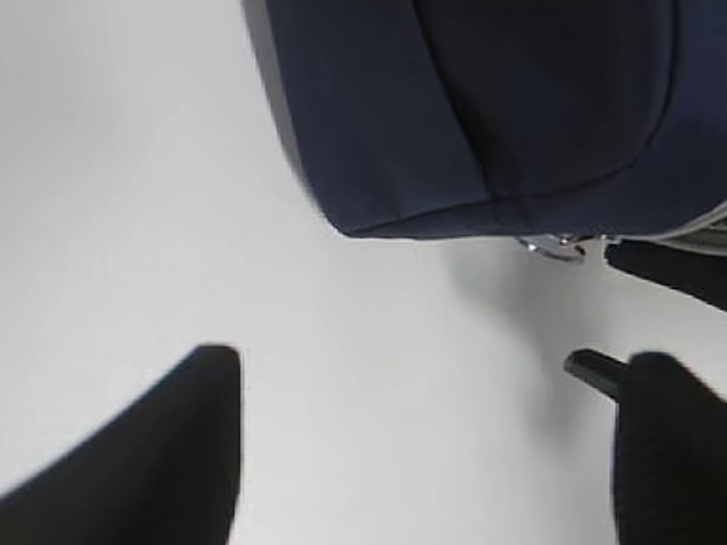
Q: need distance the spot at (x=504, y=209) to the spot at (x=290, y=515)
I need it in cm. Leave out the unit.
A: 19.5
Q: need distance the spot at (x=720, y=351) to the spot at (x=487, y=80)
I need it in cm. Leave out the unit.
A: 28.9
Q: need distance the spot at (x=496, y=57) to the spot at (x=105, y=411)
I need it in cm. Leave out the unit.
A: 21.7
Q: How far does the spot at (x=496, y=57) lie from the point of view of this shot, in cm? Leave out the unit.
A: 21.4
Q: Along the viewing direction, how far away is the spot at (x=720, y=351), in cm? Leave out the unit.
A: 45.5
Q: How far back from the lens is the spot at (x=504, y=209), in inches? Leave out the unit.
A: 9.3
